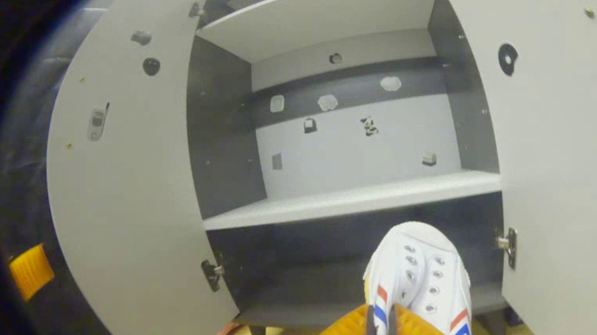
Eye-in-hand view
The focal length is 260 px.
depth to the spot at (565, 271): 10.1 cm
range to the white shoe near (420, 272): 14.7 cm
proximity winner the spot at (435, 112) vs the spot at (573, 254): The spot at (573, 254)
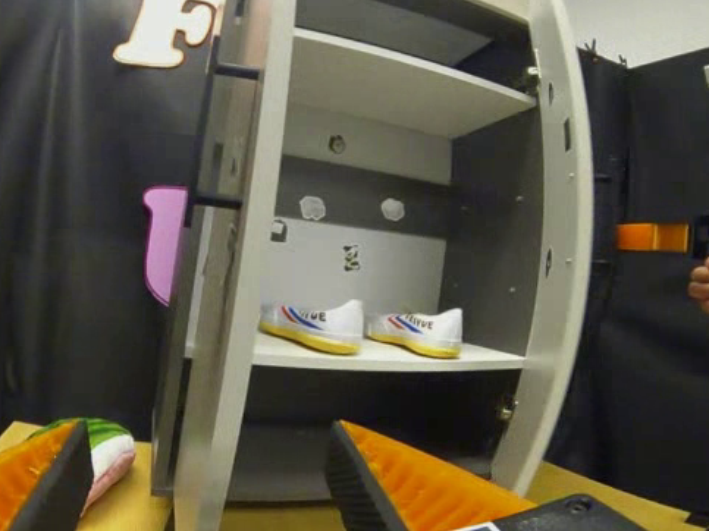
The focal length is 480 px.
depth to the white shoe cabinet near (404, 85): 71.9 cm
range to the spot at (404, 502): 10.8 cm
proximity winner the spot at (43, 490) vs the spot at (555, 327): The spot at (43, 490)
